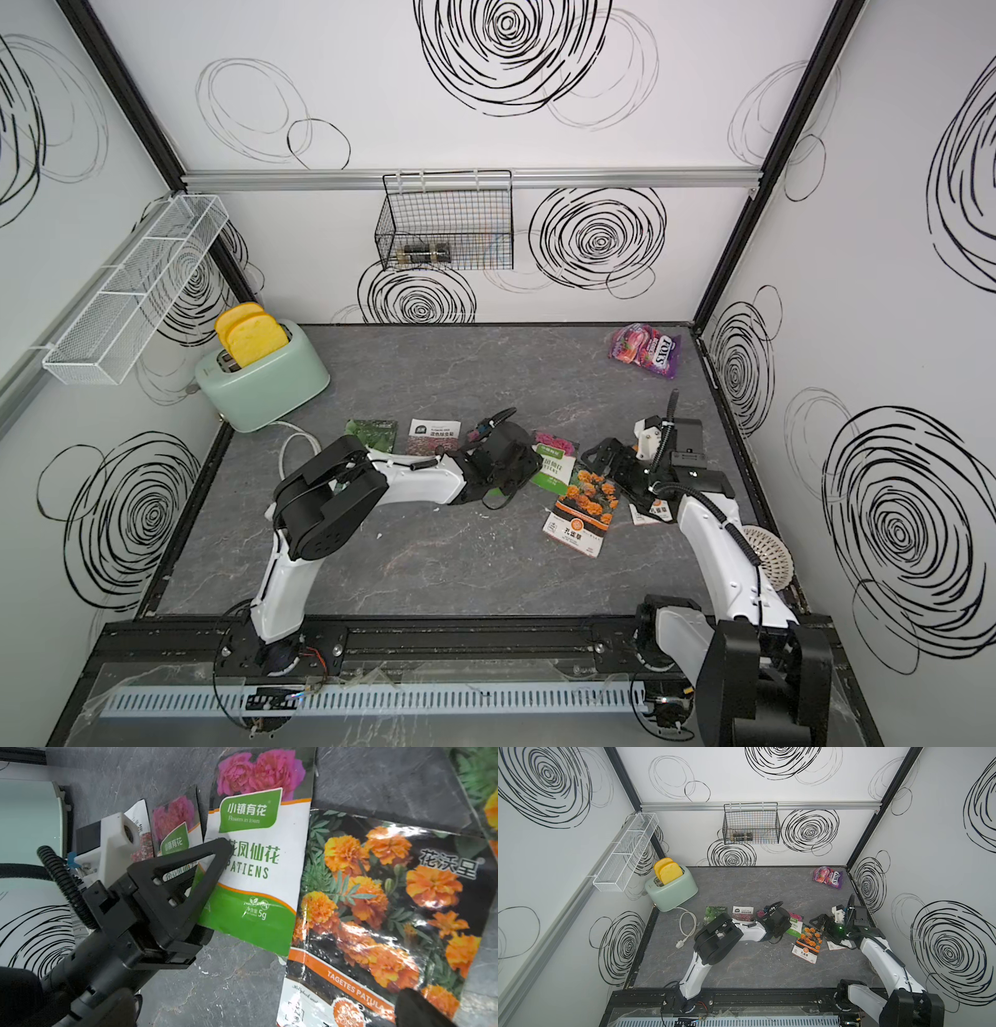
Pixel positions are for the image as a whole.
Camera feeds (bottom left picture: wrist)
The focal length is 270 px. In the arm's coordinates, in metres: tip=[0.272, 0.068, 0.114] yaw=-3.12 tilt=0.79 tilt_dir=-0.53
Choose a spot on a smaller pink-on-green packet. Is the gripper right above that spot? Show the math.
Smaller pink-on-green packet: at (177, 829)
Spot straight below the gripper: (374, 921)
Gap right in the picture ≈ -0.225 m
Gap up in the picture ≈ 0.051 m
Picture right, in the arm's axes = (cos(yaw), sin(yaw)) = (cos(-3.12), sin(-3.12)) = (-1.000, -0.022)
Picture up, in the arm's axes = (-sin(yaw), cos(yaw)) = (0.022, -1.000)
Move = gap right × picture right + gap up × picture up = -0.225 × (-1.000, -0.022) + 0.051 × (0.022, -1.000) = (0.226, -0.046) m
New position = tip + move = (0.272, 0.068) + (0.226, -0.046) = (0.498, 0.022) m
Distance to move = √(0.226² + (-0.046)²) = 0.231 m
Lined up (within 0.02 m)? 0.231 ≥ 0.02, so no
